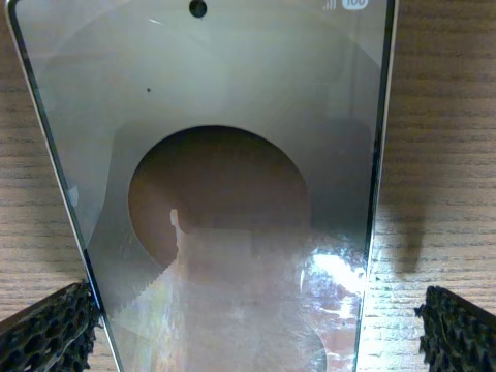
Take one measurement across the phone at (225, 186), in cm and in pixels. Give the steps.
Physical size ≈ 8.5 cm
Edge pixels: (60, 186), (377, 186)
Apparent size = 377 − 60 = 317 px
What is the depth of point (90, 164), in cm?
8.6
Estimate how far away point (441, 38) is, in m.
0.078
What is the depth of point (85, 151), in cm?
8.5
